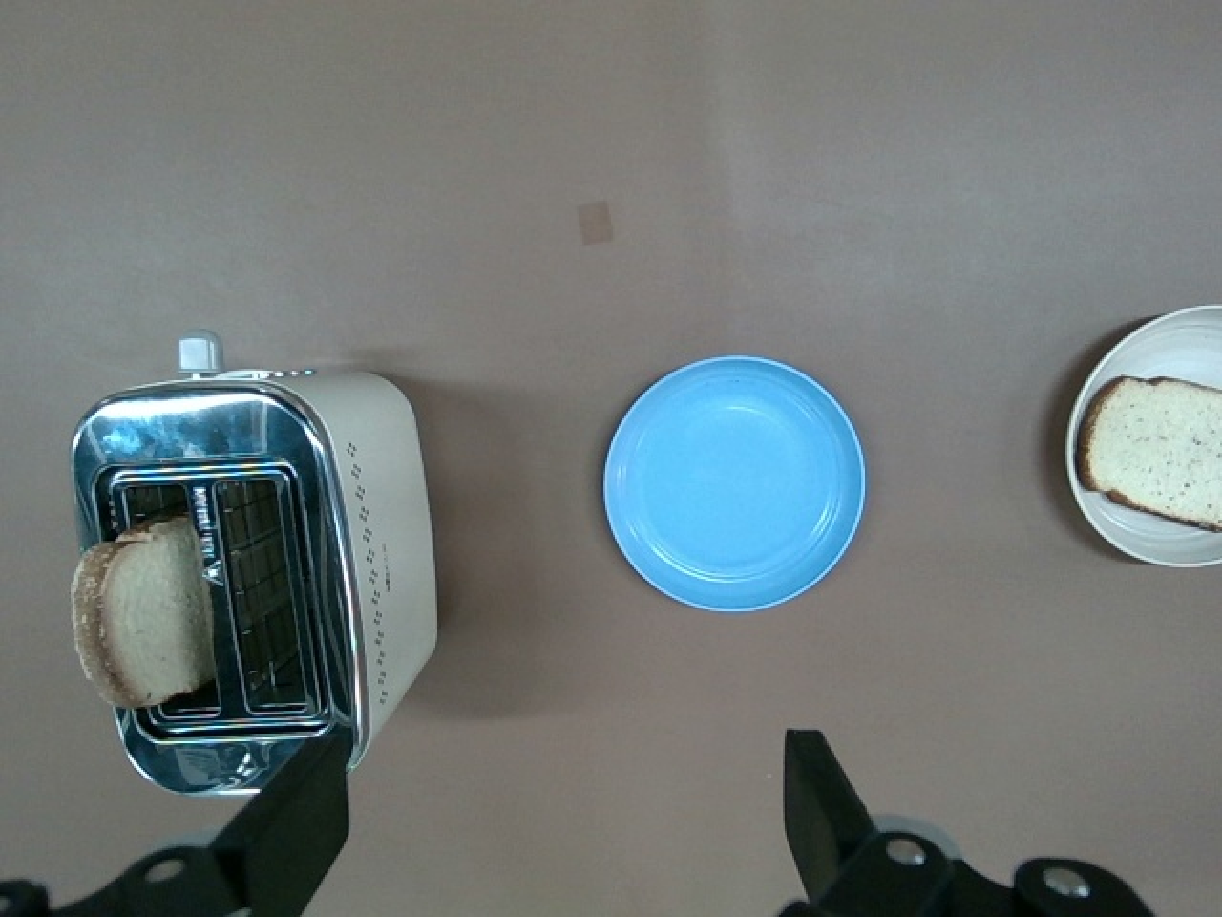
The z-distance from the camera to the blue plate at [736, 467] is 577 mm.
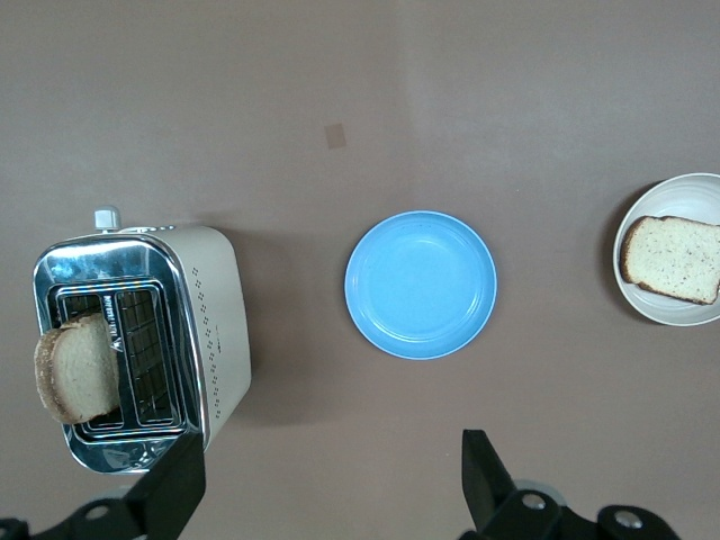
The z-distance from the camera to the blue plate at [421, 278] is 585 mm.
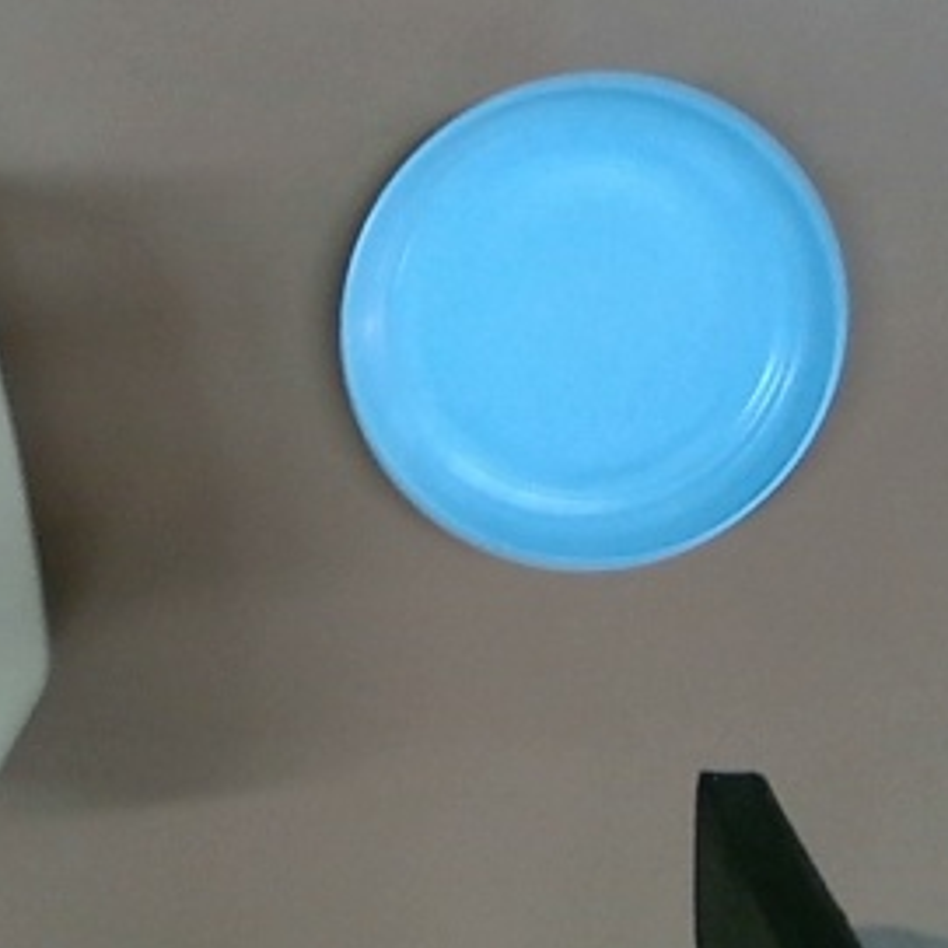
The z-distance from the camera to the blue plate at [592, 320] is 550 mm.
